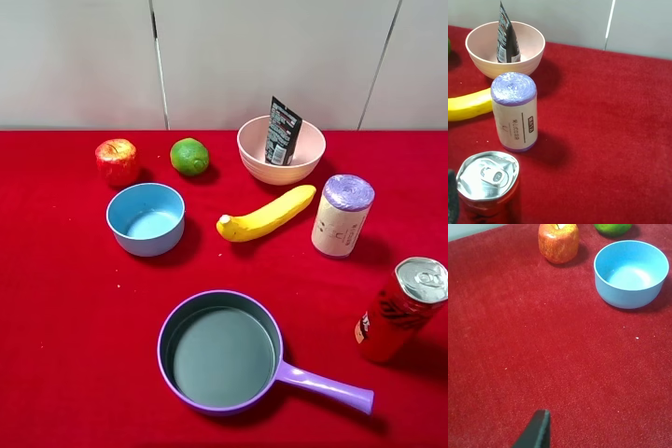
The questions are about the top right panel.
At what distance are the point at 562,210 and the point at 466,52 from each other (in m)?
0.413

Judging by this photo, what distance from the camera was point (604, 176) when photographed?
0.446 m

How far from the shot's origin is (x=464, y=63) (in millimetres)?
613

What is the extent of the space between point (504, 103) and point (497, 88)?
0.026m

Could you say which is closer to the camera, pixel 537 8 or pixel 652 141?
pixel 652 141

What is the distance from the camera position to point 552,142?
485 millimetres

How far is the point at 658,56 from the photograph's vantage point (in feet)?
2.274

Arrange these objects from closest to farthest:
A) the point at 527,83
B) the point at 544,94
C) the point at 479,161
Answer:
the point at 479,161, the point at 527,83, the point at 544,94

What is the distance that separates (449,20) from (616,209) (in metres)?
0.604

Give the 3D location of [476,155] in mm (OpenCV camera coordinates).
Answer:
(-82, 43, 284)

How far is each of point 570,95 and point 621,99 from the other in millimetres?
100

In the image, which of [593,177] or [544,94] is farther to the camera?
[544,94]

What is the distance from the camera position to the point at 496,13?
69.6 cm

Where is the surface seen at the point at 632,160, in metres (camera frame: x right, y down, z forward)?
(0.119, 0.079, 0.471)

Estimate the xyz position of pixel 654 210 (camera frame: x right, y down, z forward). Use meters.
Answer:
(0.134, 0.140, 0.414)

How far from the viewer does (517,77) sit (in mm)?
419

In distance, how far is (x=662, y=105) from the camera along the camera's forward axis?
0.566 meters

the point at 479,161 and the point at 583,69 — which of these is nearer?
the point at 479,161

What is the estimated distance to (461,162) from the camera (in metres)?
0.447

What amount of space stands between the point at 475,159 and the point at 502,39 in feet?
1.038

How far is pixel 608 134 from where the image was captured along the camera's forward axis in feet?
1.656

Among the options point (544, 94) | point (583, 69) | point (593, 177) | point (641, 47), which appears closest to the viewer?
point (593, 177)

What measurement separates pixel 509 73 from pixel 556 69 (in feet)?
0.692
